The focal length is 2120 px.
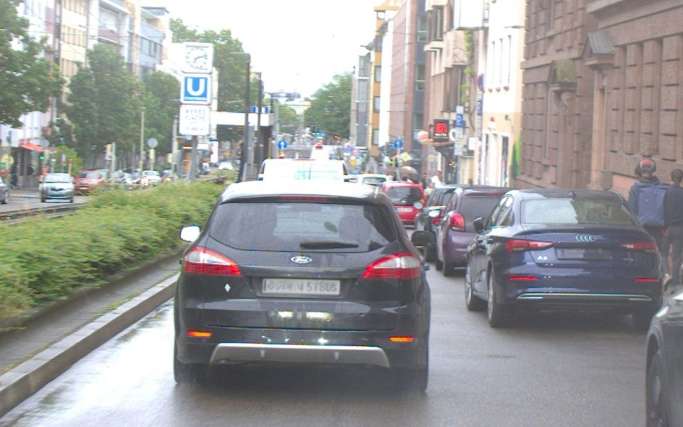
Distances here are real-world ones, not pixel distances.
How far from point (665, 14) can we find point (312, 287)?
2455cm

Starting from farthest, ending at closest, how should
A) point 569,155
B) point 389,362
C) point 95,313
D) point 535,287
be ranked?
1. point 569,155
2. point 535,287
3. point 95,313
4. point 389,362

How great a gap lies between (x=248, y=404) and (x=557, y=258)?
27.2 feet

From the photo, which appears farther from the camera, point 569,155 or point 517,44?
point 517,44

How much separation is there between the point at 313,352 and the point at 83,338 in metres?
3.02

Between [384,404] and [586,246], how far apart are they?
7735 millimetres

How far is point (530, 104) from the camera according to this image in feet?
210

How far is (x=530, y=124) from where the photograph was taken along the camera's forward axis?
6362 centimetres

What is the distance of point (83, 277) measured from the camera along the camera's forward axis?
20.4 m

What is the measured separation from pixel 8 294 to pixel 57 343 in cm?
58

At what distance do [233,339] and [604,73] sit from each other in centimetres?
3349

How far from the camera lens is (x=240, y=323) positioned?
1385 centimetres

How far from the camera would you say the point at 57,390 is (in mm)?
14181

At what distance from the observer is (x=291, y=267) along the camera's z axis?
1380 centimetres

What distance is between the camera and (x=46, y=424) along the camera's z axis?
472 inches

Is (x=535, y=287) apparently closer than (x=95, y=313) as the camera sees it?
No

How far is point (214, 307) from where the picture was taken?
13896mm

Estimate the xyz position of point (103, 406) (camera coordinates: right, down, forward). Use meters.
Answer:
(-1.46, 1.17, 12.98)

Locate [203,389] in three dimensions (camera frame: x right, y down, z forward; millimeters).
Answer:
(-902, 1143, 13867)

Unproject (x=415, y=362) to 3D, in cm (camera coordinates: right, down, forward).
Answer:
(49, 97, 1400)

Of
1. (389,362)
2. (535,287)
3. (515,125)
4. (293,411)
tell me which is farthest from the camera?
(515,125)

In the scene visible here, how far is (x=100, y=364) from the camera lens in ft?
51.9

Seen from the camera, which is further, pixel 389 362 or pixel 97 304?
pixel 97 304
